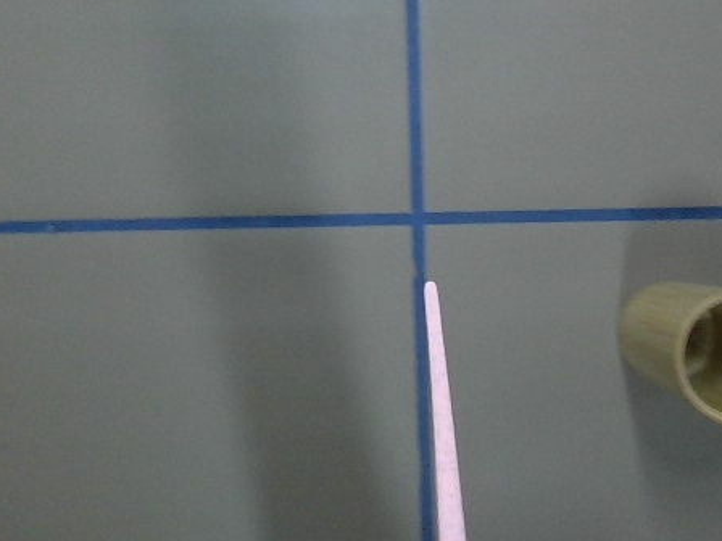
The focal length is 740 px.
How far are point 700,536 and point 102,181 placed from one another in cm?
54.5

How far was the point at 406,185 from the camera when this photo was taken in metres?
0.580

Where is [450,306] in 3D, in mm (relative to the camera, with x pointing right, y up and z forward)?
(70, -28, 583)

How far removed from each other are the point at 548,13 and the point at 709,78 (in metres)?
0.136

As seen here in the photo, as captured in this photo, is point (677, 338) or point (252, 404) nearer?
point (677, 338)

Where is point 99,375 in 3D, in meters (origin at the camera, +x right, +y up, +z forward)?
(-0.205, -0.082, 0.601)

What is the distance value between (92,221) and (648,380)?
1.481 feet

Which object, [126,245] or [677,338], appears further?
[126,245]

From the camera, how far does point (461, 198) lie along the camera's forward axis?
1.896 ft

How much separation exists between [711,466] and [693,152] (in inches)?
9.70

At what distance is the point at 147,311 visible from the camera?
1.955ft

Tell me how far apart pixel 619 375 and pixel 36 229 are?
471 millimetres

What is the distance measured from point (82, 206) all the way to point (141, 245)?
0.179ft

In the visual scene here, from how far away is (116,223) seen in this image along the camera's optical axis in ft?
1.947

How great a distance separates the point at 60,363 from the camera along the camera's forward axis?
1.974ft

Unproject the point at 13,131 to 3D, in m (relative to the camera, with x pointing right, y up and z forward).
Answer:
(-0.272, 0.110, 0.593)

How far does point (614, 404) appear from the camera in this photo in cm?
58.1

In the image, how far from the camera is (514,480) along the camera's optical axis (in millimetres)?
588

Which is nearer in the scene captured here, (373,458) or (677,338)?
(677,338)

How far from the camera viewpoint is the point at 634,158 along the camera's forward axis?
1.867 feet

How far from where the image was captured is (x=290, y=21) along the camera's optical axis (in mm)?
577
